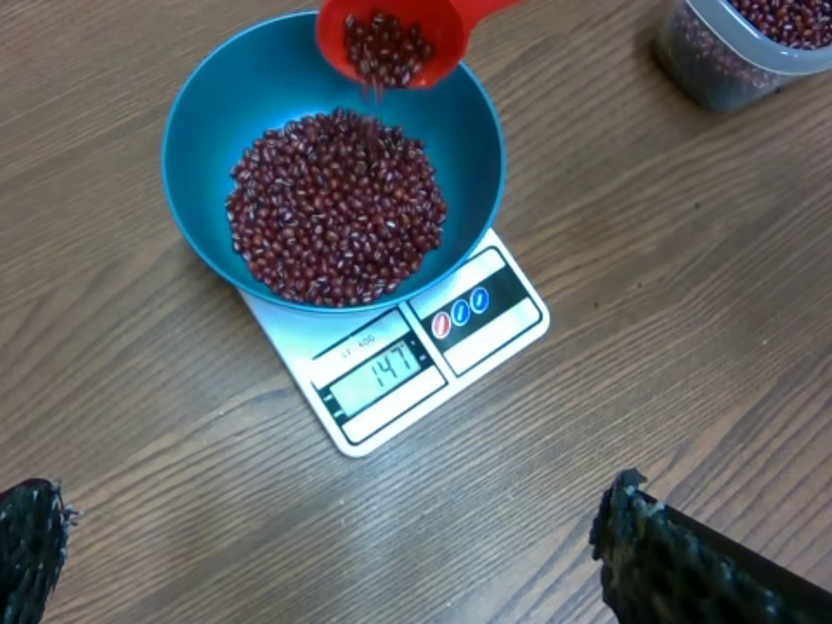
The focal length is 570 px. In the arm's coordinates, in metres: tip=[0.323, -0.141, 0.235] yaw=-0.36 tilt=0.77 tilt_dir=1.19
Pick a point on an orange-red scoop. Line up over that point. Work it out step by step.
Orange-red scoop: pixel (394, 39)
Where the gripper would land: (326, 502)
Offset right in the image ~ 0.026 m
Offset up in the image ~ 0.190 m
Image right, in the arm's axes = (cos(yaw), sin(yaw)) = (cos(-0.36), sin(-0.36)) = (0.936, -0.352)
Image up, in the arm's axes = (-sin(yaw), cos(yaw)) = (0.352, 0.936)
Move = offset right * image right + offset up * image up = 0.026 * (0.936, -0.352) + 0.190 * (0.352, 0.936) = (0.091, 0.169) m
Goal = tip + move = (0.323, -0.141) + (0.091, 0.169) = (0.414, 0.028) m
Distance to move = sqrt(0.091**2 + 0.169**2) = 0.192 m
Lined up before the move (within 0.02 m)? 0.192 >= 0.02, so no
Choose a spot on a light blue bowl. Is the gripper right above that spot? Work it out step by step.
Light blue bowl: pixel (191, 156)
Where the gripper would land: (326, 502)
Offset right in the image ~ -0.075 m
Offset up in the image ~ 0.173 m
Image right, in the arm's axes = (cos(yaw), sin(yaw)) = (cos(-0.36), sin(-0.36)) = (0.936, -0.352)
Image up, in the arm's axes = (-sin(yaw), cos(yaw)) = (0.352, 0.936)
Move = offset right * image right + offset up * image up = -0.075 * (0.936, -0.352) + 0.173 * (0.352, 0.936) = (-0.009, 0.188) m
Goal = tip + move = (0.323, -0.141) + (-0.009, 0.188) = (0.314, 0.047) m
Distance to move = sqrt((-0.009)**2 + 0.188**2) = 0.188 m
Lined up (within 0.02 m)? 0.188 >= 0.02, so no
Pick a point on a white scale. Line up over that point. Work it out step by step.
White scale: pixel (493, 321)
Where the gripper would land: (326, 502)
Offset right in the image ~ 0.099 m
Offset up in the image ~ 0.104 m
Image right, in the arm's axes = (cos(yaw), sin(yaw)) = (cos(-0.36), sin(-0.36)) = (0.936, -0.352)
Image up, in the arm's axes = (-sin(yaw), cos(yaw)) = (0.352, 0.936)
Move = offset right * image right + offset up * image up = 0.099 * (0.936, -0.352) + 0.104 * (0.352, 0.936) = (0.129, 0.062) m
Goal = tip + move = (0.323, -0.141) + (0.129, 0.062) = (0.452, -0.079) m
Distance to move = sqrt(0.129**2 + 0.062**2) = 0.143 m
Lined up before the move (within 0.02 m)? 0.143 >= 0.02, so no
